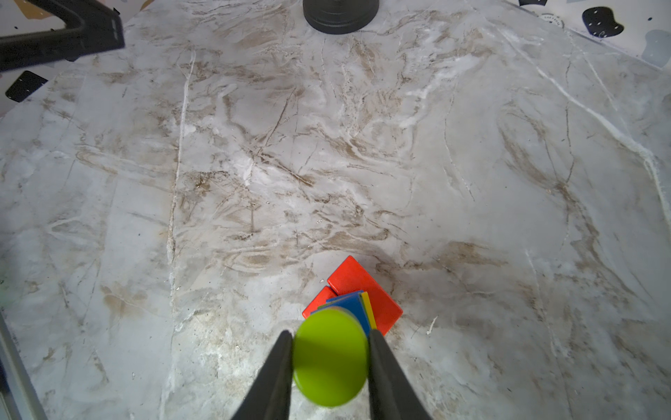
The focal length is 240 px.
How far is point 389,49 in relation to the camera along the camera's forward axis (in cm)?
32.7

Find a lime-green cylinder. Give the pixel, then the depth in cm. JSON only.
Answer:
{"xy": [329, 358], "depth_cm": 8.5}

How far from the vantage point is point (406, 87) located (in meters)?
0.30

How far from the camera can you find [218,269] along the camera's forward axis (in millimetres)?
255

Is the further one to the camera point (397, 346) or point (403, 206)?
point (403, 206)

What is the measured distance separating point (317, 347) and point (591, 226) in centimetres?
30.6

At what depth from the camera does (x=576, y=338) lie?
20.8cm

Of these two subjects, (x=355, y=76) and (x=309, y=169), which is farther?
(x=355, y=76)

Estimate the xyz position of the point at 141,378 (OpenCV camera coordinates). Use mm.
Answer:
(-184, 156, 229)

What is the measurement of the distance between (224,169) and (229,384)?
215 millimetres

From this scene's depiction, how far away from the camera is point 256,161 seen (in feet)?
0.96

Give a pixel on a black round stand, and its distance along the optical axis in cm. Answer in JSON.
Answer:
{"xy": [341, 16], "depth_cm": 33.5}

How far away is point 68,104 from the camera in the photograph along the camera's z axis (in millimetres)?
350

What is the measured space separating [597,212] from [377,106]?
252 mm

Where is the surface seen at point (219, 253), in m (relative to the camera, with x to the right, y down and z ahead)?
(-0.122, 0.048, 0.259)

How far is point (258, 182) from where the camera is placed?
11.11 inches

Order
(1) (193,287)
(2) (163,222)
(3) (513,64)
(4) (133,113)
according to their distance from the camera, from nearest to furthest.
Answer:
1. (1) (193,287)
2. (2) (163,222)
3. (3) (513,64)
4. (4) (133,113)

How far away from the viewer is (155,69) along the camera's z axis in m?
0.35

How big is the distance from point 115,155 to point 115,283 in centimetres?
16.0
